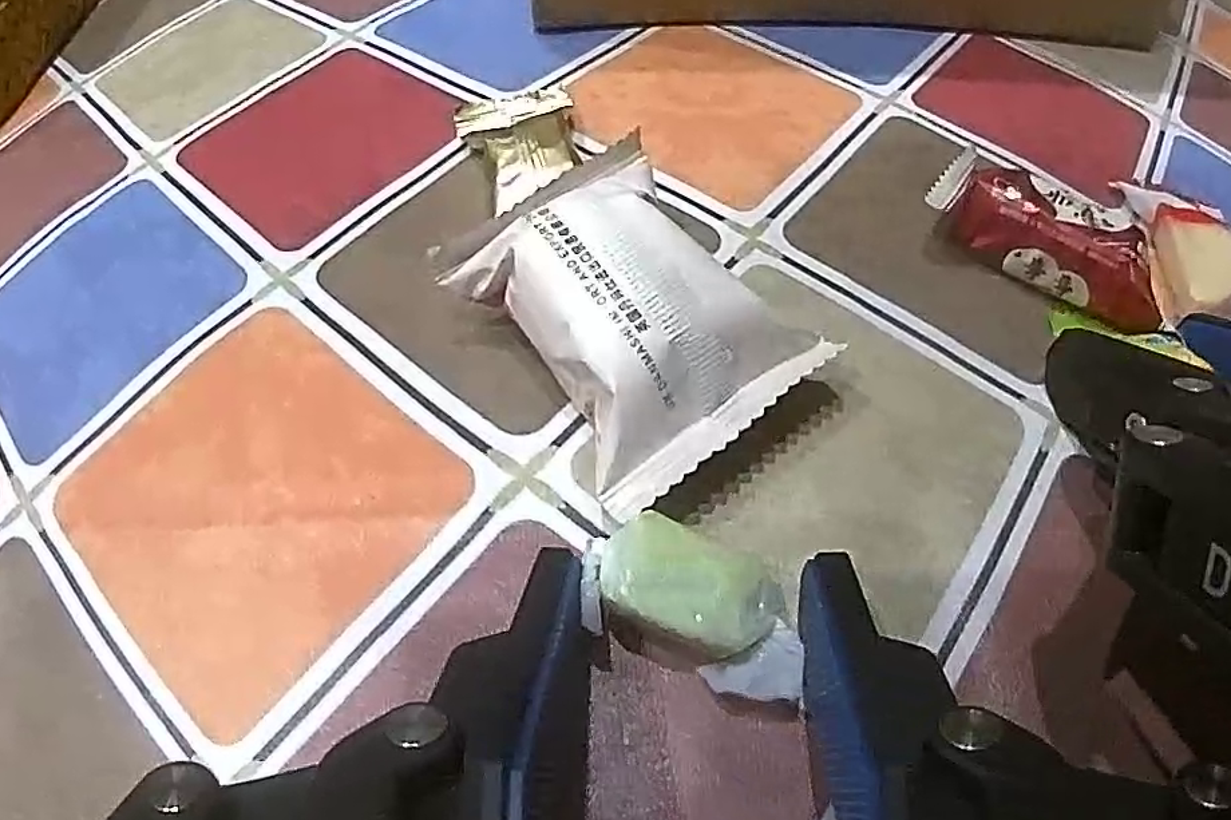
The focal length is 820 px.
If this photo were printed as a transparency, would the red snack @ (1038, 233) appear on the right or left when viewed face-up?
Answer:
right
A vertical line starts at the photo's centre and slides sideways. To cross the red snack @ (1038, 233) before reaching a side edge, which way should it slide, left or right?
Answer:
right
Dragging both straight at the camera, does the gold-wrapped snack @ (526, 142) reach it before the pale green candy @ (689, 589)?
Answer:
no
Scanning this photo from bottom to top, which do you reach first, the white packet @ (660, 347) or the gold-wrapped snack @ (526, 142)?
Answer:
the white packet
